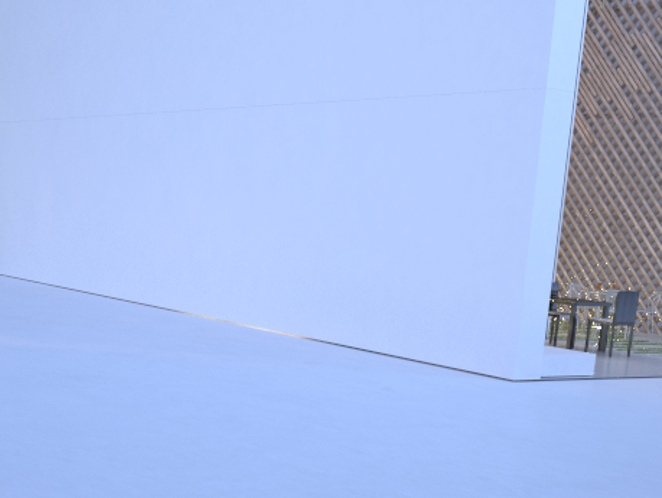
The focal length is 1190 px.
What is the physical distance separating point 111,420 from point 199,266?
4.78 meters

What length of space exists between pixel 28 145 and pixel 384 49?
17.6ft

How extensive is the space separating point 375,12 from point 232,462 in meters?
4.22

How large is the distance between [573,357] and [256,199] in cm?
273

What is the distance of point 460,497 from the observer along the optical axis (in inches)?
135

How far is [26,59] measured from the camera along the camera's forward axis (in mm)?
11783

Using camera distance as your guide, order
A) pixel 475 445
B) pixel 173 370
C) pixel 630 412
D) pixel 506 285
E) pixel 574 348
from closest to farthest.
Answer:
pixel 475 445
pixel 630 412
pixel 173 370
pixel 506 285
pixel 574 348

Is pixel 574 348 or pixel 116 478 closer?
pixel 116 478

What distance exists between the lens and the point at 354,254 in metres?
7.56

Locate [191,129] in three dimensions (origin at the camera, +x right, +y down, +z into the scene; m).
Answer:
(-0.99, -0.78, 9.26)

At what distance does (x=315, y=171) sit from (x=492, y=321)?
6.23 ft

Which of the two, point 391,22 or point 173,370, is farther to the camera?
point 391,22

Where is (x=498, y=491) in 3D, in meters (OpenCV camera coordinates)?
(0.50, 0.70, 3.55)

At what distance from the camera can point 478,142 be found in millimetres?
6691

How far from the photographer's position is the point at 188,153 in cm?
929

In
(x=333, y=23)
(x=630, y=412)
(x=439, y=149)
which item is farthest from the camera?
(x=333, y=23)

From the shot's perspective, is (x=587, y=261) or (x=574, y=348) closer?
(x=574, y=348)

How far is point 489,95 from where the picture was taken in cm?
664

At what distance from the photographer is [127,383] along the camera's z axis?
5383 mm

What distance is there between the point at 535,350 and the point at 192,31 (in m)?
3.98

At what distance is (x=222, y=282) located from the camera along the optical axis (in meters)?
8.85

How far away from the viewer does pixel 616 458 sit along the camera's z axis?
4251 millimetres

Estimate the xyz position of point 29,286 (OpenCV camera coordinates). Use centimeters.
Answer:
(-269, 34, 1117)
